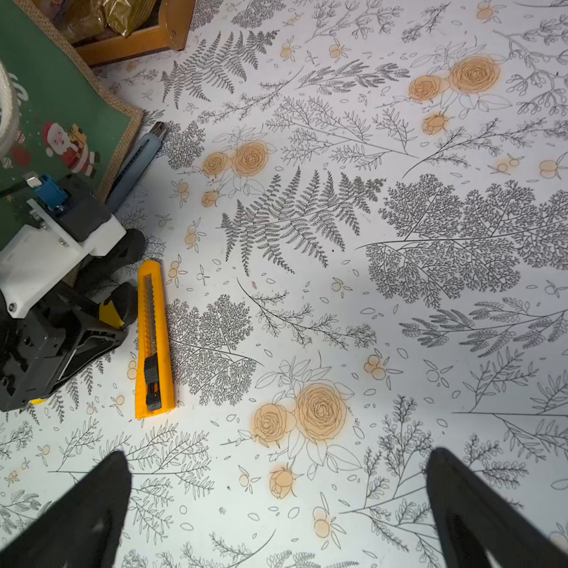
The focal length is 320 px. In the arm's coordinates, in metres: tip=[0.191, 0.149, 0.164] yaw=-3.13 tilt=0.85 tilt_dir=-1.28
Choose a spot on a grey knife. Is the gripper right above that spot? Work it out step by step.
Grey knife: at (136, 164)
Going straight down, the gripper lands at: (338, 432)
Error right in the picture ≈ -0.209 m
Error up in the picture ≈ 0.254 m
Picture right, in the arm's axes = (cos(yaw), sin(yaw)) = (cos(-3.13), sin(-3.13)) = (-1.000, -0.012)
Picture up, in the arm's axes = (-sin(yaw), cos(yaw)) = (0.012, -1.000)
Move = error right × picture right + error up × picture up = -0.209 × (-1.000, -0.012) + 0.254 × (0.012, -1.000) = (0.212, -0.251) m
Goal = tip + move = (0.191, 0.149) + (0.212, -0.251) = (0.403, -0.102) m
Length of the move = √(0.212² + (-0.251)²) = 0.329 m
Lined up (within 0.02 m)? 0.329 ≥ 0.02, so no
